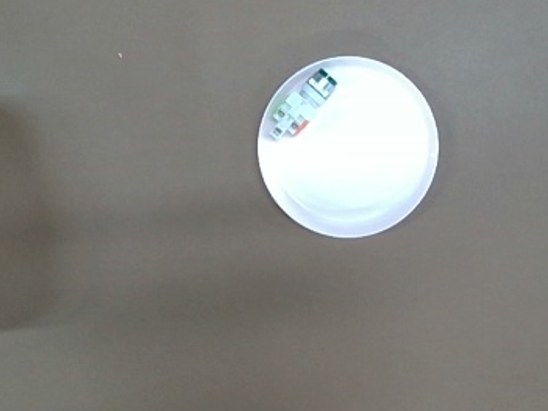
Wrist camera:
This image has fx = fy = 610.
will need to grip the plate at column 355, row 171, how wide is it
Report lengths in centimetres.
Somewhere near 18 cm.

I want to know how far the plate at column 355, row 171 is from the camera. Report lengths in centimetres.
Looks like 63 cm.

